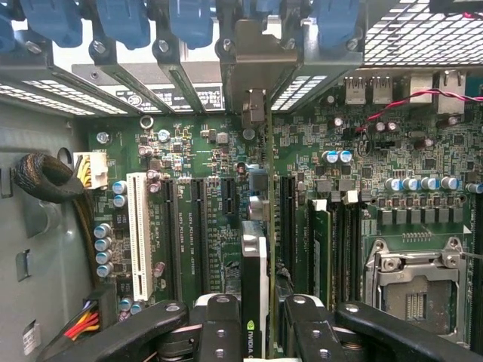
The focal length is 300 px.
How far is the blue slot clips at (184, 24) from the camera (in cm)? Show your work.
Physical span: about 1.2 cm
Endpoints: (170, 24), (212, 24)
Span in pixels = 212 - 170 = 42 px
Distance from the camera = focal length * physical span / span in pixels = 300 * 1.2 / 42 = 8.6 cm
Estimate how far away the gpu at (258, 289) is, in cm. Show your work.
Physical span: about 1.1 cm
Endpoints: (241, 289), (268, 289)
Span in pixels = 268 - 241 = 27 px
Distance from the camera = focal length * physical span / span in pixels = 300 * 1.1 / 27 = 12.2 cm
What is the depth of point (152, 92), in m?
0.14
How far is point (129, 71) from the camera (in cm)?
10.5
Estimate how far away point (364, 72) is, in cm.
17.8
